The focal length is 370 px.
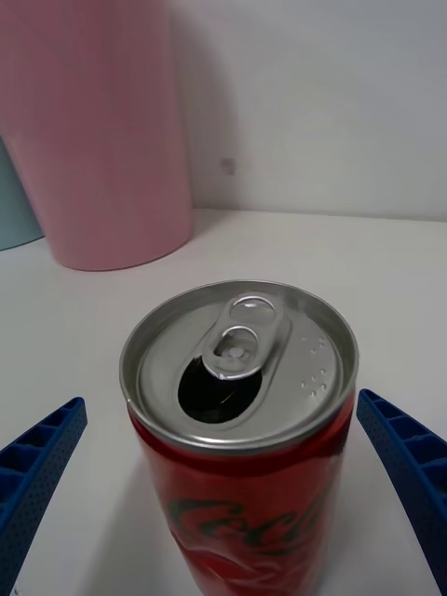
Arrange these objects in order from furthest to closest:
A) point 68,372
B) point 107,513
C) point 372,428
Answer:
point 68,372
point 107,513
point 372,428

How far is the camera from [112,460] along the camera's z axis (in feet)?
0.57

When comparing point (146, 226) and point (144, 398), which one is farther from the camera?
point (146, 226)

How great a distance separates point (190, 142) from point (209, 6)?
0.390ft

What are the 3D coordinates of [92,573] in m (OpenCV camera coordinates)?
(-0.048, 0.103, 0.136)

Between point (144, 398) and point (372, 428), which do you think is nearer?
point (144, 398)

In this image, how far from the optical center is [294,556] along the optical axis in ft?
0.29

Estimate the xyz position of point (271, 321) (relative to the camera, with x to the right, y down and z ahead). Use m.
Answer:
(0.013, 0.005, 0.089)

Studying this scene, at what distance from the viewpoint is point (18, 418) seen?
7.89 inches

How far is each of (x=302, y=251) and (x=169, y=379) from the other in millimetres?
265

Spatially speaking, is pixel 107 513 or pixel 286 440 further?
pixel 107 513

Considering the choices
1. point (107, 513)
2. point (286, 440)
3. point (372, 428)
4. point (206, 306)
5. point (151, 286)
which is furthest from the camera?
point (151, 286)

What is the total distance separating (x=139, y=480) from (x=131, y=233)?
21.0 centimetres

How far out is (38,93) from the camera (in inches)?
9.77

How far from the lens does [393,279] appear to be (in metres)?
0.28

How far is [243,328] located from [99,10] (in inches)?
9.91

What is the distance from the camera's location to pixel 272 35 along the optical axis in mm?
317

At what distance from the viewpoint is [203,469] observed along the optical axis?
67 mm

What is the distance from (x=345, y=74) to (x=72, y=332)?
12.27 inches

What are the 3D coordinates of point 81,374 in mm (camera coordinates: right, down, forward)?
(-85, 46, 224)

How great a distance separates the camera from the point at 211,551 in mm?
91

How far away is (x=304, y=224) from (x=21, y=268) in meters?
0.28

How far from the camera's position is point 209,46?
338 millimetres
